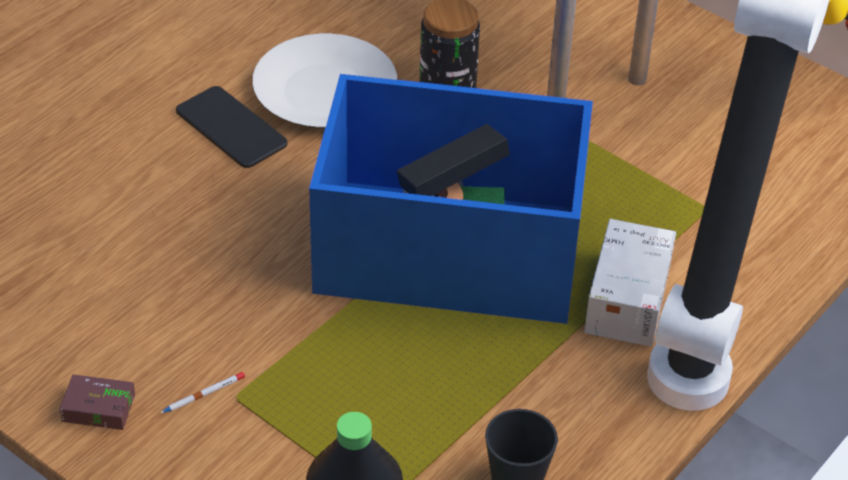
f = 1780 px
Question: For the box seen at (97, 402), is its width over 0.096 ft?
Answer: yes

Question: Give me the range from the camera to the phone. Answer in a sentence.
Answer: Measured from the camera, the phone is 7.5 ft away.

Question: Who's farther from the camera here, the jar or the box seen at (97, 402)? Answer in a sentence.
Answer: Between the jar and the box seen at (97, 402), the greater distance from the camera belongs to the jar.

